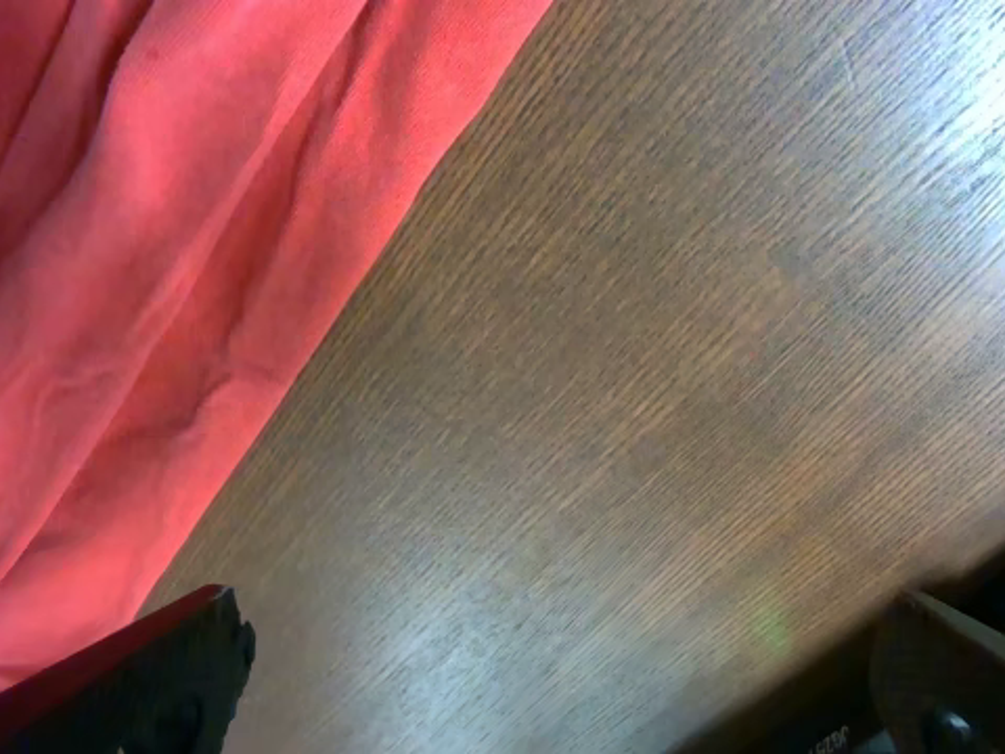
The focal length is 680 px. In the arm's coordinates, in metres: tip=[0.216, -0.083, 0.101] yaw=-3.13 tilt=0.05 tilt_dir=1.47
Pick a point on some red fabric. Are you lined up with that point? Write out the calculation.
Red fabric: at (168, 156)
Where the gripper would land: (563, 316)
Offset right in the picture: about -0.090 m
Offset up in the picture: about 0.048 m
Picture right, in the arm's axes = (cos(yaw), sin(yaw)) = (cos(-3.13), sin(-3.13)) = (-1.000, -0.012)
Picture up, in the arm's axes = (-sin(yaw), cos(yaw)) = (0.012, -1.000)
Move = offset right * picture right + offset up * picture up = -0.090 * (-1.000, -0.012) + 0.048 * (0.012, -1.000) = (0.091, -0.047) m
New position = tip + move = (0.216, -0.083) + (0.091, -0.047) = (0.307, -0.130) m
Distance to move = sqrt(0.091^2 + (-0.047)^2) = 0.102 m
Lined up (within 0.02 m)? 0.102 >= 0.02, so no
